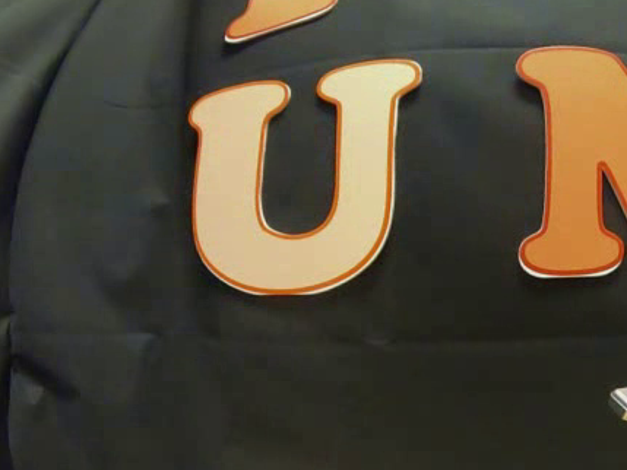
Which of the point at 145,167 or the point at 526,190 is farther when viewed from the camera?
the point at 145,167

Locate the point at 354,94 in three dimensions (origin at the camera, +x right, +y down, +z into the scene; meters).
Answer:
(0.039, -0.200, 0.573)

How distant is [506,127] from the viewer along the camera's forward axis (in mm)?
505

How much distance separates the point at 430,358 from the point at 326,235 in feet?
0.653

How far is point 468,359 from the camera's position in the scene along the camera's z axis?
0.488 metres

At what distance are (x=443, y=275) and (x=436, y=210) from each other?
83 millimetres

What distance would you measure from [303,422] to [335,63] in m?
0.519

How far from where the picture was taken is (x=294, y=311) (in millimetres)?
557

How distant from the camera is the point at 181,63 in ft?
2.294

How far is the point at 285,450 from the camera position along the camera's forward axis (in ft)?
1.802

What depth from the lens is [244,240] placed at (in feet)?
1.908

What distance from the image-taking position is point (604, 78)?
0.473 meters

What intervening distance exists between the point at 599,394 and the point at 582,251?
7.81 inches

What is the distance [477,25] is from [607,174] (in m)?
0.291

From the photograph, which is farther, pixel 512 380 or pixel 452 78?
pixel 452 78

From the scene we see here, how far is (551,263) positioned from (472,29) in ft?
1.209

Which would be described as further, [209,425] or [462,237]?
[209,425]

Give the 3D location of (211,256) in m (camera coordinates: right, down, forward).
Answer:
(-0.134, 0.027, 0.595)

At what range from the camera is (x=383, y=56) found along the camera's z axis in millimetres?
579

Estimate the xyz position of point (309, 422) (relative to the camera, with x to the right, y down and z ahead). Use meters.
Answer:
(-0.021, 0.255, 0.542)

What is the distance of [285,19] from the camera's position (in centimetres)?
65.2
